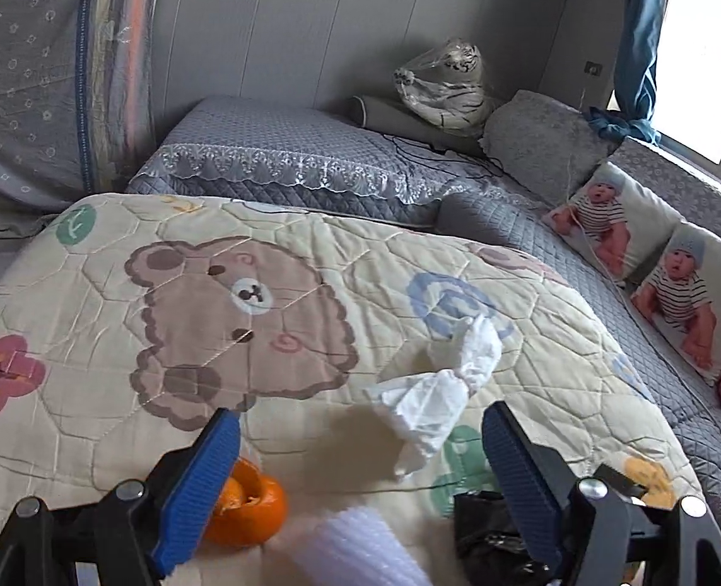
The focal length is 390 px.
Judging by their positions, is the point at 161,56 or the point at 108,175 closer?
the point at 108,175

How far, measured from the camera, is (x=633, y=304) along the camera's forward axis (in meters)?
0.932

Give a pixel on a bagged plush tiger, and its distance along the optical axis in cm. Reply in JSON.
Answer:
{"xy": [446, 84], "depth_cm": 175.0}

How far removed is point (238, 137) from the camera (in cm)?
112.6

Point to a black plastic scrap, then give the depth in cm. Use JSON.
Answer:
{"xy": [493, 539], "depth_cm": 16.4}

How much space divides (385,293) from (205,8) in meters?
1.918

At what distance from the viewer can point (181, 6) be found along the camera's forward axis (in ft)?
4.486

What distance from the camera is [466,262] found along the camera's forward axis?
0.476 meters

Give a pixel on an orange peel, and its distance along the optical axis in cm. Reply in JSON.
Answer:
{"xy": [247, 504], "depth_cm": 16.4}

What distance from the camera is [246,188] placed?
1093mm

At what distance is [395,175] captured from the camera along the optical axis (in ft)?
4.012

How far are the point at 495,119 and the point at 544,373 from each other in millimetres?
1952

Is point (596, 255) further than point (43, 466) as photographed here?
Yes

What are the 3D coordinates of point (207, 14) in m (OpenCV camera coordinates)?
(-0.751, -1.386, 1.442)

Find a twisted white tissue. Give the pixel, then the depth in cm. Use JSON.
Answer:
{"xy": [443, 387], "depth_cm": 24.3}

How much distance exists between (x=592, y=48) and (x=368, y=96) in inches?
54.20

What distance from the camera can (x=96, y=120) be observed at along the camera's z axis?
1162 millimetres

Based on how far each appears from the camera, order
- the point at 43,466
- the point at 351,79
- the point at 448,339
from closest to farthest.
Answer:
1. the point at 43,466
2. the point at 448,339
3. the point at 351,79

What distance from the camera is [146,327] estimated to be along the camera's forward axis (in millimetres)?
273

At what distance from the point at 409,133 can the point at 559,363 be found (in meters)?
1.654

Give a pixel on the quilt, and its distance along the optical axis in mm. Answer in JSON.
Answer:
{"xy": [64, 450], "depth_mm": 171}

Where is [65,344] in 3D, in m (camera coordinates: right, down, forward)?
(-0.227, 0.037, 0.234)
